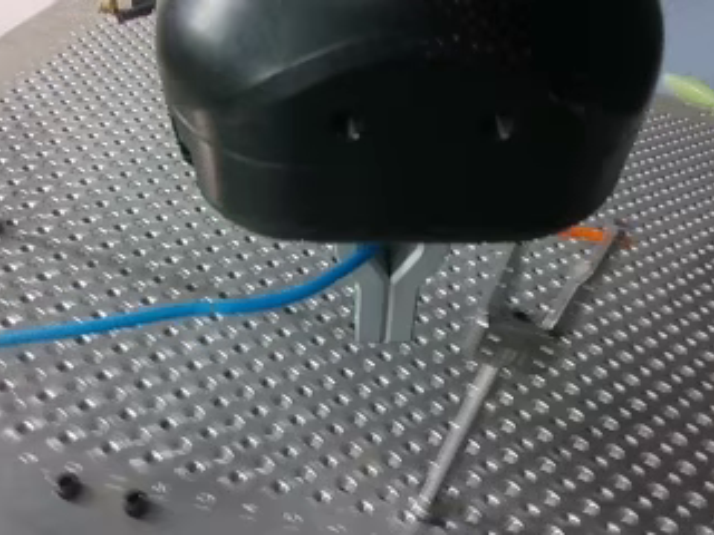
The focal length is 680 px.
the surface at [601, 339] or the table at [130, 444] nearer to camera
the table at [130, 444]

how far past the surface at [500, 339] is the post at [460, 429], depth-wise
around 1.7 inches

Camera-to-surface at [85, 199] range?
around 17.7 inches

What distance separates the surface at [83, 23] from the camera?
around 26.3 inches

Say whether the surface at [159, 473] is located less than 20 inches from the camera that shot this. Answer yes or no.
yes

How far off is the surface at [150, 375] from whoever took this picture?
around 13.6 inches

